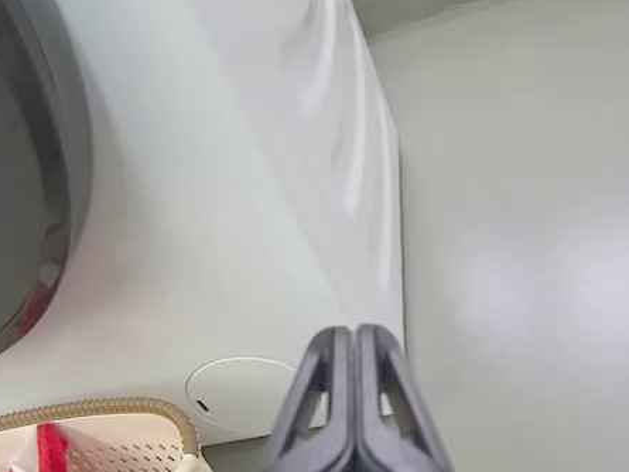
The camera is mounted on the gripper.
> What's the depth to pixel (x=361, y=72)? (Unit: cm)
79.9 centimetres.
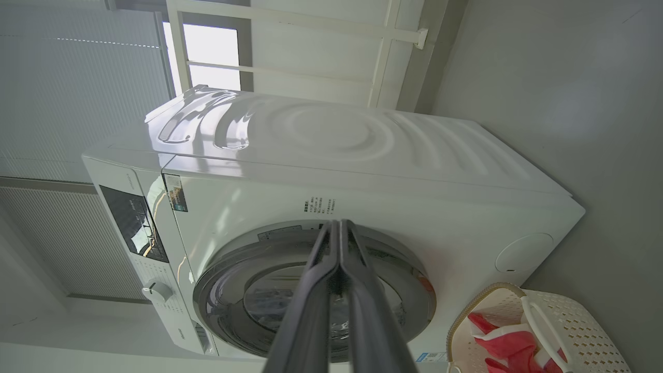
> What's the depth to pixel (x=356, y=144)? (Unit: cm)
56.4 centimetres.
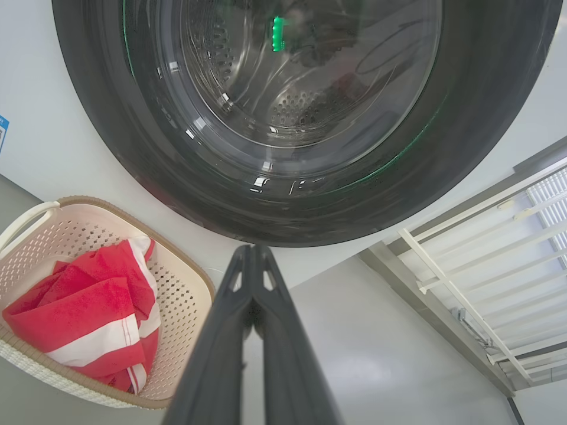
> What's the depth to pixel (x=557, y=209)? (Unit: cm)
157.6 centimetres.
